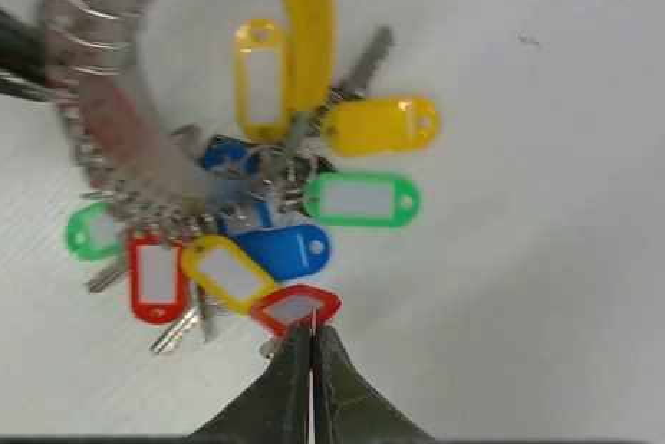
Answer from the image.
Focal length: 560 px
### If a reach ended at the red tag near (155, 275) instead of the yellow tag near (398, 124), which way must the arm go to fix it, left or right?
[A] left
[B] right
B

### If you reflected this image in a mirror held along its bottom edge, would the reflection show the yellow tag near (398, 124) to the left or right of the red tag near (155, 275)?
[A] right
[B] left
A

